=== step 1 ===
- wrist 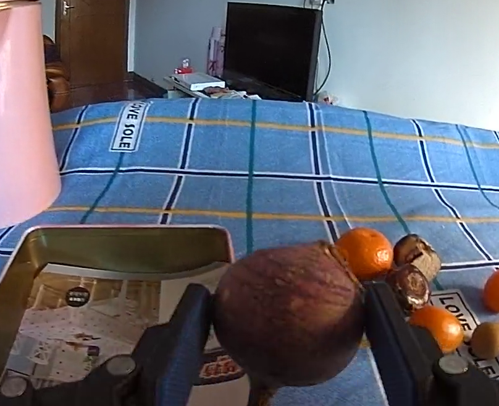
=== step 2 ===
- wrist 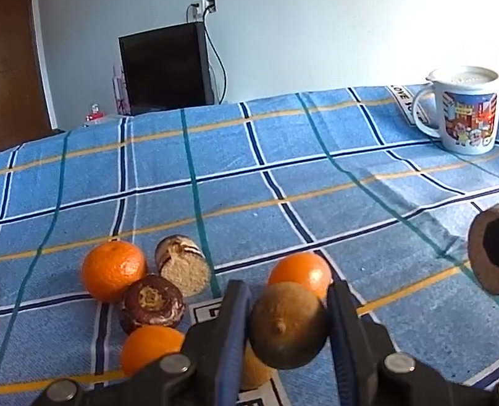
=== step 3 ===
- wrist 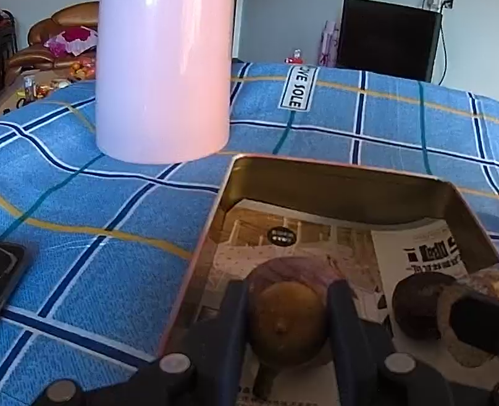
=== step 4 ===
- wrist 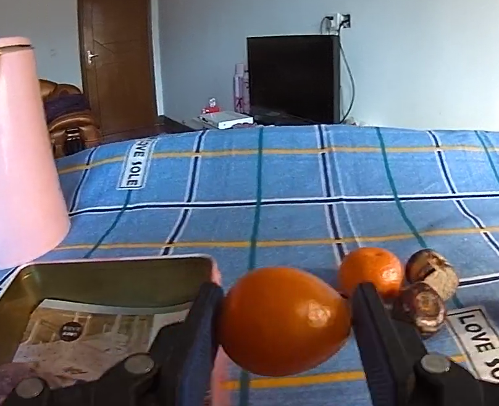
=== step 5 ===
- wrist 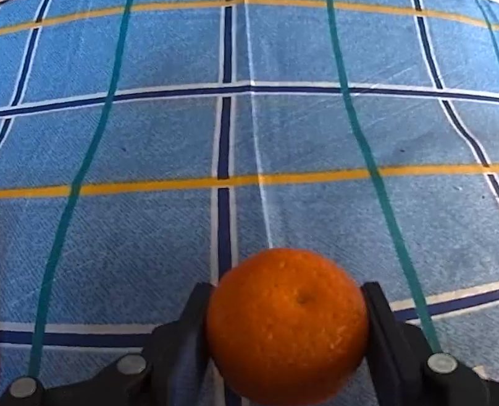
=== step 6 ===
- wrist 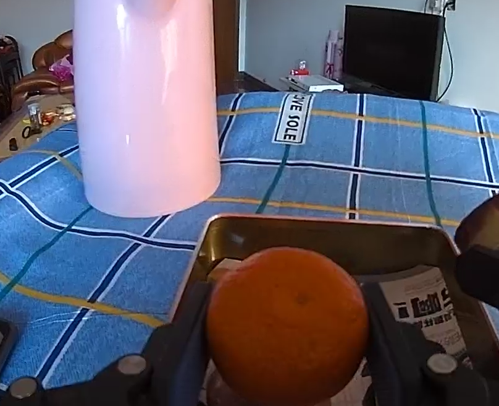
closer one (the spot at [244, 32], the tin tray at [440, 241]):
The tin tray at [440, 241].
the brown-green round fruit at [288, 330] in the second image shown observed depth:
104 millimeters.
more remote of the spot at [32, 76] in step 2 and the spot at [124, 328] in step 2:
The spot at [32, 76] in step 2.
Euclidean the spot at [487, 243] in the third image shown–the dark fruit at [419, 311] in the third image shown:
56 millimeters.
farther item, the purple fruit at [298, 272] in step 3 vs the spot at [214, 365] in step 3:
The purple fruit at [298, 272] in step 3.
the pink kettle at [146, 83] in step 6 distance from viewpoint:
276 millimeters.
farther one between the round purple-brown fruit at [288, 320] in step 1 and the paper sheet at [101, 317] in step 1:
The paper sheet.
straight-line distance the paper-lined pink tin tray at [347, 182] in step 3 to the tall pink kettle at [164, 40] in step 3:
186 millimeters.
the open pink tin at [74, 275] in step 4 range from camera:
251 millimeters.
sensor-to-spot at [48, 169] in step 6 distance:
345 millimeters.
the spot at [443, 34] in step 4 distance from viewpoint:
1224 millimeters.
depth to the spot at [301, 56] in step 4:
1752 millimeters.
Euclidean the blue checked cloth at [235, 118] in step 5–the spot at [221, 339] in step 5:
154 millimeters.
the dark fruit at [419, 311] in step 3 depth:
165 millimeters.
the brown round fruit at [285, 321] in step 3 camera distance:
105 millimeters.
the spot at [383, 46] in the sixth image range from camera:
1735 millimeters.
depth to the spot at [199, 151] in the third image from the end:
469 millimeters.
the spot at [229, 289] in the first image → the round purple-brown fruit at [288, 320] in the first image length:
21 millimeters.
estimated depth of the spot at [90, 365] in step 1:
201 millimeters.
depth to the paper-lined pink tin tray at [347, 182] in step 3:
245 millimeters.
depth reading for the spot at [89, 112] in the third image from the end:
3210 millimeters.
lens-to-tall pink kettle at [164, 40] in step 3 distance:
285 millimeters.
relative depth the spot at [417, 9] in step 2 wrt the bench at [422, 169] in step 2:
643 millimeters.
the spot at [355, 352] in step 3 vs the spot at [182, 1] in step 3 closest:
The spot at [355, 352] in step 3.
